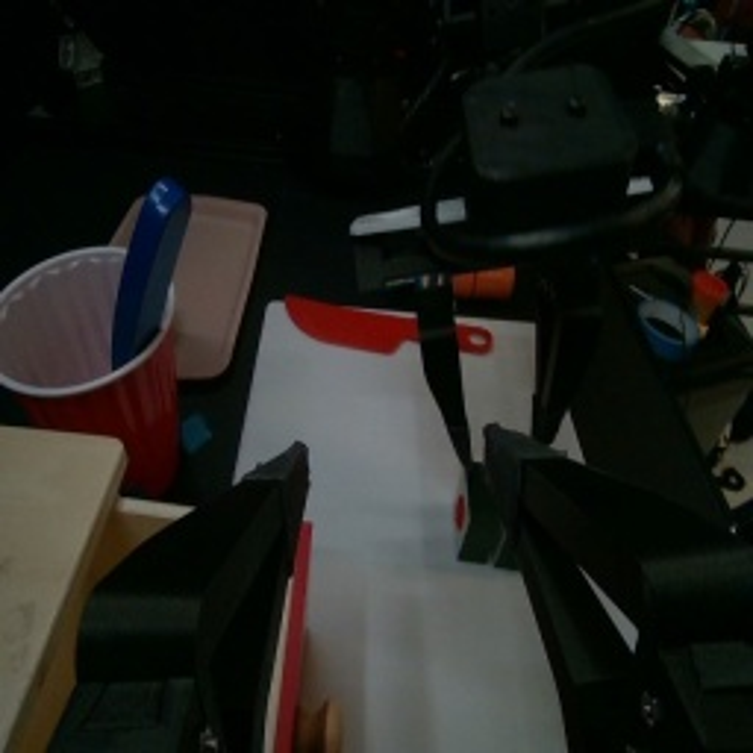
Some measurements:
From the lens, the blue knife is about 202 millimetres away.
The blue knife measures 22 millimetres across.
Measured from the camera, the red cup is 290 millimetres away.
